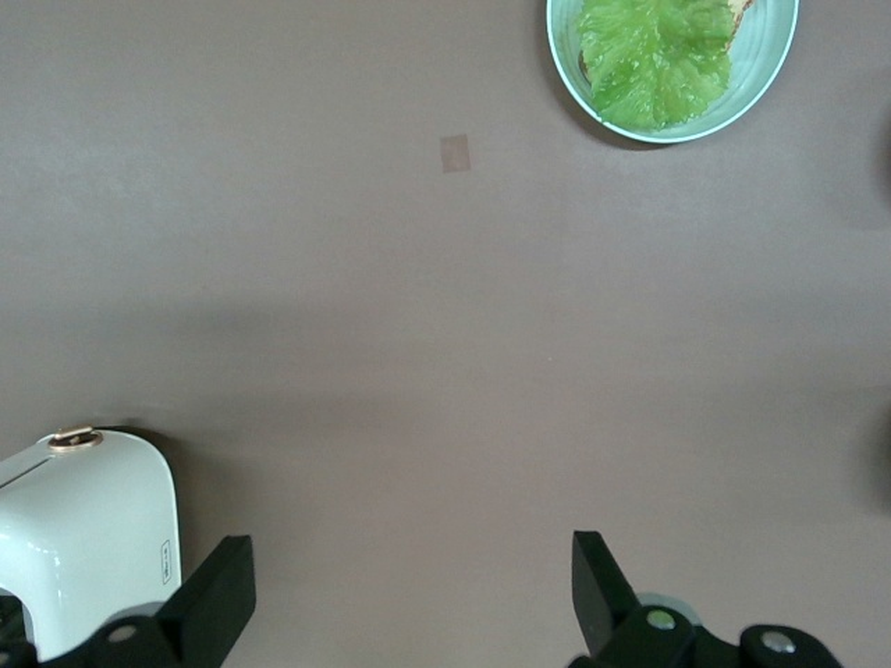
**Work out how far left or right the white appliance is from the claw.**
26.9 cm left

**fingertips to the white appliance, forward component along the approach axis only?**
roughly 24.1 cm

